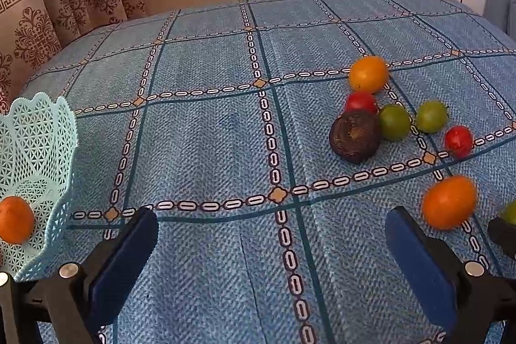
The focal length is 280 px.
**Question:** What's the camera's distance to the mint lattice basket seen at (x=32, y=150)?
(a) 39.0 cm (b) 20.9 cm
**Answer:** (b)

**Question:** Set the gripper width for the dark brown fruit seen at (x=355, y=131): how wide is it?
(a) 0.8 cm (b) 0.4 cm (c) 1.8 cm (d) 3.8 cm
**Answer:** (d)

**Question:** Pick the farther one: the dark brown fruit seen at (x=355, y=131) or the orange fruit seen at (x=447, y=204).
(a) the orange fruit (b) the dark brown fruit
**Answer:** (b)

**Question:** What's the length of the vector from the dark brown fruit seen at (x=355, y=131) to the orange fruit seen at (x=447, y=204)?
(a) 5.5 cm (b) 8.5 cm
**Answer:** (b)

